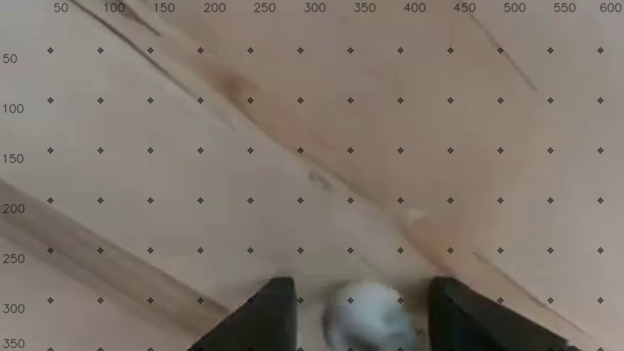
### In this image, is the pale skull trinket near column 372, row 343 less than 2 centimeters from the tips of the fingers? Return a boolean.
True

